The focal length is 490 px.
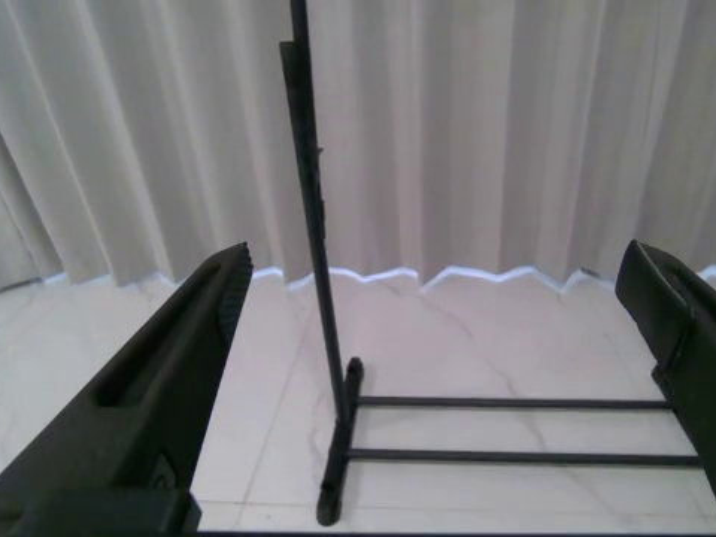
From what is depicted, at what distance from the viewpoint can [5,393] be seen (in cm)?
121.1

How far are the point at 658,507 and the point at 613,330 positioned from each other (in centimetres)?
52.8

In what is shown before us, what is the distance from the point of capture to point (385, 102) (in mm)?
1302

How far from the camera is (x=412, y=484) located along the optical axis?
2.967 feet

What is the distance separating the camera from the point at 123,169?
147.0 centimetres

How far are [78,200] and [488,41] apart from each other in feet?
4.174

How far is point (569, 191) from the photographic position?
1.307 metres

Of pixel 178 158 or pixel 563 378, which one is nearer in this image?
pixel 563 378

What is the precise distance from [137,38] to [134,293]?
0.743 meters

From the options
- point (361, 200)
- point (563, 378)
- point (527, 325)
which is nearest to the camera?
point (563, 378)

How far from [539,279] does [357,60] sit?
83.4 cm

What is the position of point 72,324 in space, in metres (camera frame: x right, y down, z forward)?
(-0.812, 0.161, 1.443)

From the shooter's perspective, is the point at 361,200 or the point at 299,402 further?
the point at 361,200

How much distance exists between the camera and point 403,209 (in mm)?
1444

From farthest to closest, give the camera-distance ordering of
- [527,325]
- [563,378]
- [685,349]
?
[527,325], [563,378], [685,349]

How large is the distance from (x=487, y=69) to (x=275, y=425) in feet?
3.308

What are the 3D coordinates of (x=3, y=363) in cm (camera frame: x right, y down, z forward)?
(-90.7, 24.4, 130.9)

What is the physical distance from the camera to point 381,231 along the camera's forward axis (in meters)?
1.487

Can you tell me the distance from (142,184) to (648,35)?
140.7cm

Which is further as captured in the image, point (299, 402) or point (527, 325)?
point (527, 325)

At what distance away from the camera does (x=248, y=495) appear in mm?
911

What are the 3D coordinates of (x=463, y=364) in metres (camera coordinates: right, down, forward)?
(0.263, 0.240, 1.179)

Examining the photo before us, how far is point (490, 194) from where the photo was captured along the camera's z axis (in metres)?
1.375
